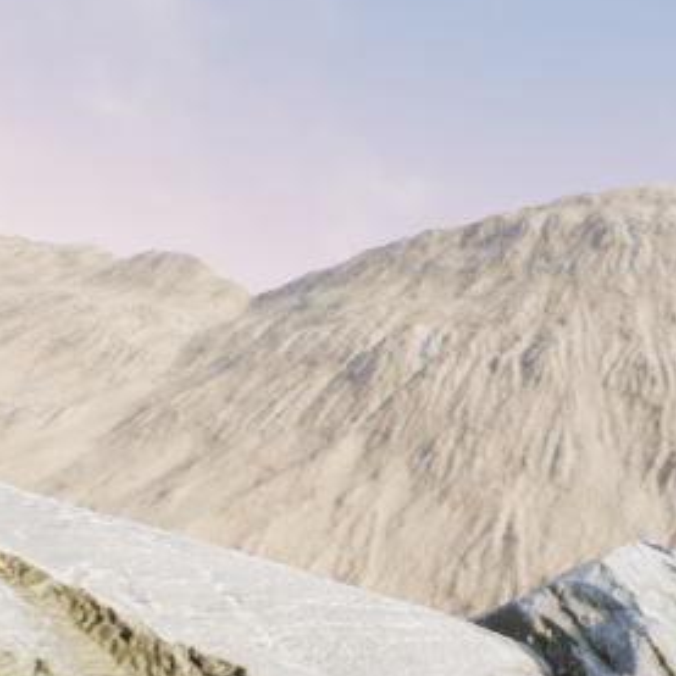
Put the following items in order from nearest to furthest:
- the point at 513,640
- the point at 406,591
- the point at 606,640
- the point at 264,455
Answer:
the point at 606,640 → the point at 513,640 → the point at 406,591 → the point at 264,455

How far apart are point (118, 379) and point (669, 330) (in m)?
48.7

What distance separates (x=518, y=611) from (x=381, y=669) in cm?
524

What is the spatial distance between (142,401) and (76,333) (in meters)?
18.9

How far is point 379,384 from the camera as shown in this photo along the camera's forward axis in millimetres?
60093

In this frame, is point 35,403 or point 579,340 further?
point 35,403

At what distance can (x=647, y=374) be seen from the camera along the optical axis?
54.6 metres

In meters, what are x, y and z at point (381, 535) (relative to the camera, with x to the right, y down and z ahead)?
(2.61, 11.44, 43.96)

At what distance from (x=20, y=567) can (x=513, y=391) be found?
46755 millimetres

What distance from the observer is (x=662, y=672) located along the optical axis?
12633 mm

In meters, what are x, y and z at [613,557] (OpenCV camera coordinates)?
(6.84, 5.49, 18.09)

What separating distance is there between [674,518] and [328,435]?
24.8m

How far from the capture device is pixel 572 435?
5002 centimetres

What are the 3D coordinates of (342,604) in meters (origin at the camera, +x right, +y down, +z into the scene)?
(0.12, 4.85, 13.86)

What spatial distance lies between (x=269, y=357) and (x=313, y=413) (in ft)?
42.6

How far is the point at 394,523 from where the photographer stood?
45.0 meters

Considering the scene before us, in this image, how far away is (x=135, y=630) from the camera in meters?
11.7

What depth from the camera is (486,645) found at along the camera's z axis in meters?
13.9

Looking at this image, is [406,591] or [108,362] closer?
[406,591]

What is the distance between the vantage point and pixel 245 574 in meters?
13.8

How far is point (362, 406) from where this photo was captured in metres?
58.1

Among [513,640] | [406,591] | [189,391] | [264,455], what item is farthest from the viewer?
[189,391]

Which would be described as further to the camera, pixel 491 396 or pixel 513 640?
pixel 491 396
